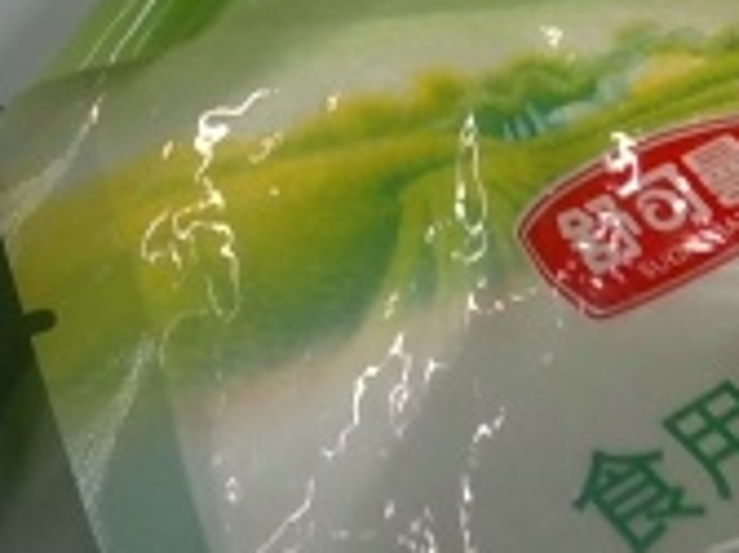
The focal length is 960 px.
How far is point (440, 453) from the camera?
99mm

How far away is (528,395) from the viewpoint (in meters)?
0.103

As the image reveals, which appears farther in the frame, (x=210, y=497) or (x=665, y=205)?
(x=665, y=205)

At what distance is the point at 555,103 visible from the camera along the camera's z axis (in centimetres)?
11.7

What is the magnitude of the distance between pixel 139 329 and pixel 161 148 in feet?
0.063

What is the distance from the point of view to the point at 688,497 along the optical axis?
0.102m

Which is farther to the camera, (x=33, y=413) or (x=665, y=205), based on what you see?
(x=665, y=205)

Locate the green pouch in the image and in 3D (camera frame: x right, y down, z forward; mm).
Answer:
[471, 382], at (11, 11, 102)

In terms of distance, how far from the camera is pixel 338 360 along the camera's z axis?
9.9cm

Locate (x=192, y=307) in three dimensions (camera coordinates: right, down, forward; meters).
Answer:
(-0.017, 0.003, 0.095)

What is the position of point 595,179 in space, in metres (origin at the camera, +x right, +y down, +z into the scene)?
(0.027, -0.012, 0.113)

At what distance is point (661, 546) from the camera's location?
10.1 cm

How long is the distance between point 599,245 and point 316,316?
1.35 inches

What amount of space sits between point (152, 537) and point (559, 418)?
43 millimetres

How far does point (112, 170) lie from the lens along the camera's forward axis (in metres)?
0.096

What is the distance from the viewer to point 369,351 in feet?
0.327

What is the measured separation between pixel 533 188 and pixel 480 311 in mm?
17
